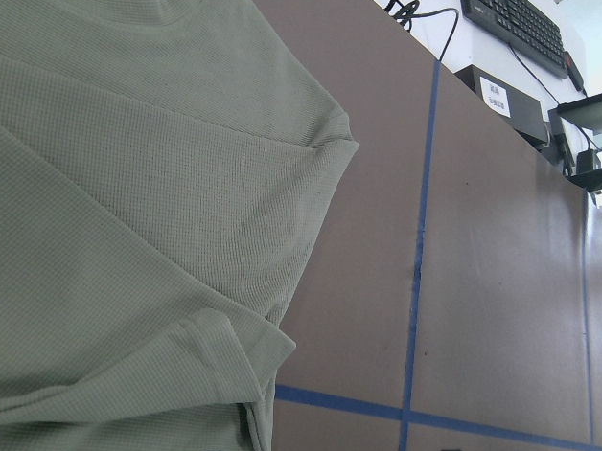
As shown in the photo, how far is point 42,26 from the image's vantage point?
25.6 centimetres

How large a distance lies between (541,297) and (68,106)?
0.582 meters

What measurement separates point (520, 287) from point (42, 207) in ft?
1.740

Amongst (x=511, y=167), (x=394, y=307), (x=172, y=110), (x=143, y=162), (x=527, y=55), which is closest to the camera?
(x=143, y=162)

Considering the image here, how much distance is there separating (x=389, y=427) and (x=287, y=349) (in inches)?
5.58

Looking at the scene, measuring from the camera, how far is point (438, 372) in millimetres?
423

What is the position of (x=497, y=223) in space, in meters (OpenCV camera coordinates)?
(0.241, -0.002, 0.550)

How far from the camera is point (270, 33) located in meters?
0.369

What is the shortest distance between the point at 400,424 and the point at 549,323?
32.6 cm

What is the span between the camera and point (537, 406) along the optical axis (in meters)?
0.529

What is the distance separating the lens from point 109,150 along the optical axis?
267 millimetres

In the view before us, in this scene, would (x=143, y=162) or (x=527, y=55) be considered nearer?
(x=143, y=162)

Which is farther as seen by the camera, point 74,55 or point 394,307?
point 394,307

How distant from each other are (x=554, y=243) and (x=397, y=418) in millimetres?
417

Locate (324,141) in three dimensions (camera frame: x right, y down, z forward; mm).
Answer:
(19, -70, 368)

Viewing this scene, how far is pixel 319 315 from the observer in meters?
0.346

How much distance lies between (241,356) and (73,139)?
0.159 metres

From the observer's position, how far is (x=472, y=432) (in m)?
0.440

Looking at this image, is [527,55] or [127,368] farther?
[527,55]

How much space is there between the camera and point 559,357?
589 millimetres

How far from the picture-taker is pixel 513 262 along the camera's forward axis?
1.830ft

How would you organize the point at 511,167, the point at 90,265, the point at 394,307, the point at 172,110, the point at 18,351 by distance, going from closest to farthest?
the point at 18,351 → the point at 90,265 → the point at 172,110 → the point at 394,307 → the point at 511,167

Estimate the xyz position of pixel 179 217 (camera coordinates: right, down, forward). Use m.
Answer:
(-0.078, -0.005, 0.286)
